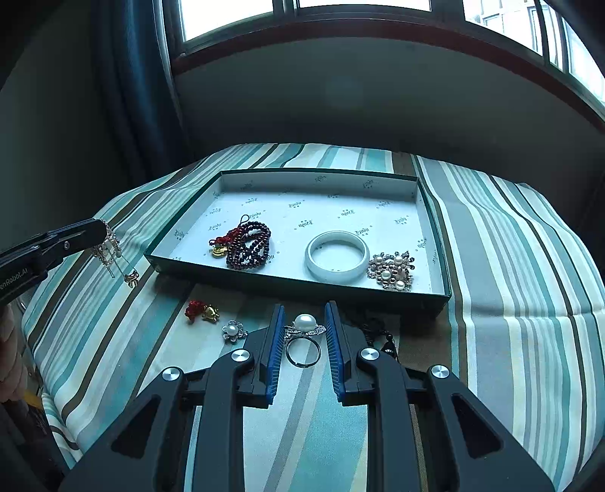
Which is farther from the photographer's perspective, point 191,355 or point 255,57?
point 255,57

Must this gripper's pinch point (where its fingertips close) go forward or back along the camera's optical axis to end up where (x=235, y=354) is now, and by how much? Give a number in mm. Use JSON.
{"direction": "back", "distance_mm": 52}

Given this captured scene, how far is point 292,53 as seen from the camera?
0.552 m

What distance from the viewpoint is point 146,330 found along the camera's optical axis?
0.204 m

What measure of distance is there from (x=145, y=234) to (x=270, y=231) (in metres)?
0.240

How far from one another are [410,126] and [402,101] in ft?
0.298

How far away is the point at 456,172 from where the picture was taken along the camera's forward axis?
16.77 inches

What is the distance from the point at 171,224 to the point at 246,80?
27.52 inches

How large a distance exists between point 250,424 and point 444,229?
0.314 meters

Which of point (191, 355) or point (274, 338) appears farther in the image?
point (191, 355)

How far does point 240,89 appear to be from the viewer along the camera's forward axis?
0.683m

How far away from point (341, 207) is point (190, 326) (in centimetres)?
24.4

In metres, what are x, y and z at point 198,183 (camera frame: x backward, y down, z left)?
(-0.471, -0.158, 0.239)

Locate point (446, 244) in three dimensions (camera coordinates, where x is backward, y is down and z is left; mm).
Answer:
(-252, -11, -179)

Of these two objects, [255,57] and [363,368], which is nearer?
[363,368]

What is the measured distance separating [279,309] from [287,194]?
0.271 metres

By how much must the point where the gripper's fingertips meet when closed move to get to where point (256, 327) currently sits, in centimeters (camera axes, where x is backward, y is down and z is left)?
(-7.4, 3.2, 4.4)

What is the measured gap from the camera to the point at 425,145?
65.0cm

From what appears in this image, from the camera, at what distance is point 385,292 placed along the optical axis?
17.6cm

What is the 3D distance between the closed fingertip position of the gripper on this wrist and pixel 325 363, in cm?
7.2

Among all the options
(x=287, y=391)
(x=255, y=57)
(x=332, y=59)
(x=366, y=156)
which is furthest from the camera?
(x=255, y=57)

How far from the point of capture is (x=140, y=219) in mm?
369

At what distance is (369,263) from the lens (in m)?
0.238

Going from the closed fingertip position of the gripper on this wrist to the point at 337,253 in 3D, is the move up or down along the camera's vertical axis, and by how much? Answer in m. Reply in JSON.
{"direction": "up", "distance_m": 0.037}

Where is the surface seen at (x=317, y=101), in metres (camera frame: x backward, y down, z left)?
(-0.663, -0.513, -0.045)

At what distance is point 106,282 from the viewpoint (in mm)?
260

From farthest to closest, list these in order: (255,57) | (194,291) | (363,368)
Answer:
(255,57) → (194,291) → (363,368)
